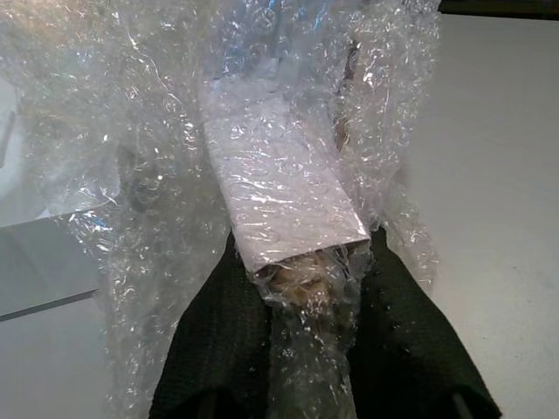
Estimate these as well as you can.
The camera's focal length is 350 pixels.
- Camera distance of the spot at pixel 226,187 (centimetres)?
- 7.5 centimetres.
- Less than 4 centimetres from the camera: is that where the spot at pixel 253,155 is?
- Nope.
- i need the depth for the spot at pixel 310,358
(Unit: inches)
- 2.5 inches.
